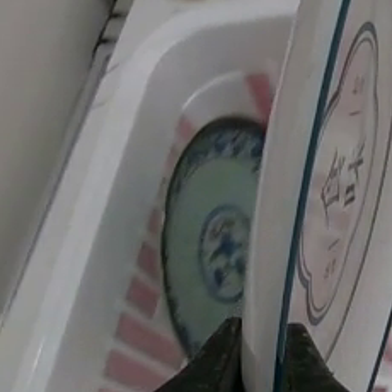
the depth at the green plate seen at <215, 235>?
It's 35.2 cm away.
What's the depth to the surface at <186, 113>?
Maybe 39.3 cm.
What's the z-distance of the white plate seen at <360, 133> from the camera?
17.7 cm.
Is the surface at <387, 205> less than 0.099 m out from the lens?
no
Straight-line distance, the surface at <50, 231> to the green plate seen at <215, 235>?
roughly 22.1 cm
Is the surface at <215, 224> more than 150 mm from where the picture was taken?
yes
